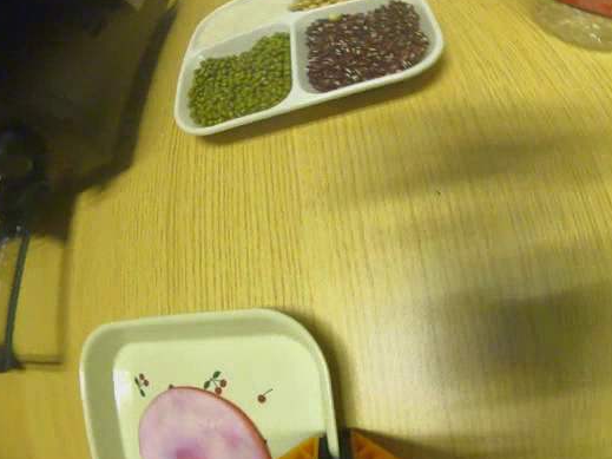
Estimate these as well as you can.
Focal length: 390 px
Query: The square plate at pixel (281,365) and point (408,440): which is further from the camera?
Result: The farther one is the square plate at pixel (281,365).
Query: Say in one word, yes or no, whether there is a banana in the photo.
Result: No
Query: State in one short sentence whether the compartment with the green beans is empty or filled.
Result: The compartment is filled with green beans.
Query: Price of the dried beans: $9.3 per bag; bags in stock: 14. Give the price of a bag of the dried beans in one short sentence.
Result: A bag of the dried beans costs $9.3.
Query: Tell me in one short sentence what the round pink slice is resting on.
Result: The pink slice is on a pale plate decorated with cherries.
